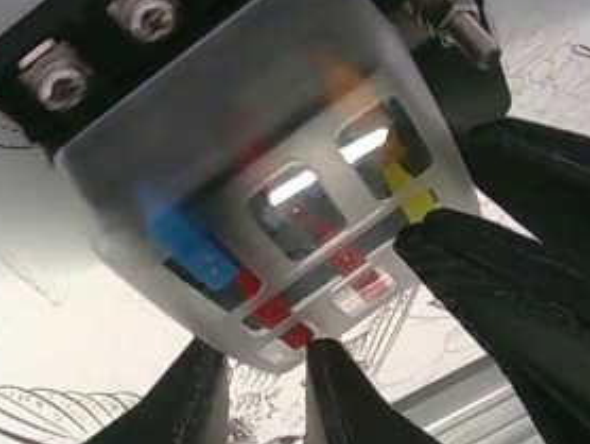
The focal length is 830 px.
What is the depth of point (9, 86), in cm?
11.3
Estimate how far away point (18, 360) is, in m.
0.166
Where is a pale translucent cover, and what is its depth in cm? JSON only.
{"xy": [247, 185], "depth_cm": 11.6}
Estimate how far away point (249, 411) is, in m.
0.230
